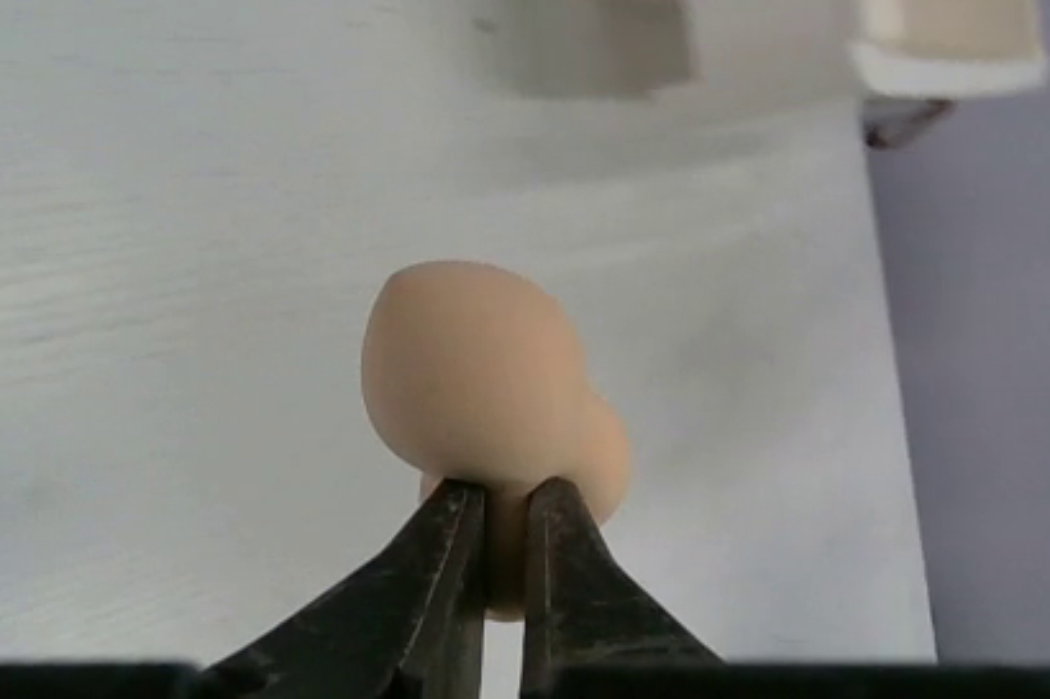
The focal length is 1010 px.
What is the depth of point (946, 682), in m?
0.03
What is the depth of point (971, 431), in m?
0.79
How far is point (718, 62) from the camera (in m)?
0.34
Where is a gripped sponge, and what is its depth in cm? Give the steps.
Position in the image: (477, 372)
Edge pixels: (417, 469), (585, 365)
Span in pixels = √((585 - 417)² + (469 - 365)²) = 198 px
Real span ≈ 2.9 cm
Distance = focal length · real span / span in pixels = 1010 · 2.9 / 198 = 14.8 cm
